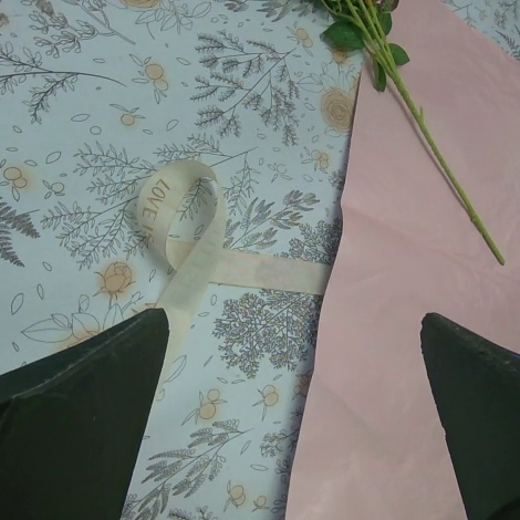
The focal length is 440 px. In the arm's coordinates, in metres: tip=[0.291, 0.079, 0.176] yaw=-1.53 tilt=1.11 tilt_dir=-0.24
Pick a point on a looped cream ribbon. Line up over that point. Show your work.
Looped cream ribbon: at (203, 262)
Where the gripper would land: (178, 330)
Gap right in the picture: about 0.011 m
Gap up in the picture: about 0.044 m
Picture right, in the arm's axes = (cos(yaw), sin(yaw)) = (cos(-1.53), sin(-1.53)) = (0.041, -0.999)
Picture up, in the arm's axes = (-sin(yaw), cos(yaw)) = (0.999, 0.041)
Move = gap right * picture right + gap up * picture up = 0.011 * (0.041, -0.999) + 0.044 * (0.999, 0.041) = (0.044, -0.009) m
New position = tip + move = (0.291, 0.079) + (0.044, -0.009) = (0.335, 0.070) m
Distance to move = sqrt(0.044^2 + (-0.009)^2) = 0.045 m
Already lined up (within 0.02 m)? 0.045 >= 0.02, so no
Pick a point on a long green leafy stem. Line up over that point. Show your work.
Long green leafy stem: at (361, 27)
Where the gripper would land: (178, 330)
Gap right in the picture: about 0.142 m
Gap up in the picture: about 0.267 m
Picture right, in the arm's axes = (cos(yaw), sin(yaw)) = (cos(-1.53), sin(-1.53)) = (0.041, -0.999)
Picture up, in the arm's axes = (-sin(yaw), cos(yaw)) = (0.999, 0.041)
Move = gap right * picture right + gap up * picture up = 0.142 * (0.041, -0.999) + 0.267 * (0.999, 0.041) = (0.273, -0.131) m
New position = tip + move = (0.291, 0.079) + (0.273, -0.131) = (0.564, -0.052) m
Distance to move = sqrt(0.273^2 + (-0.131)^2) = 0.303 m
Already lined up (within 0.02 m)? 0.303 >= 0.02, so no
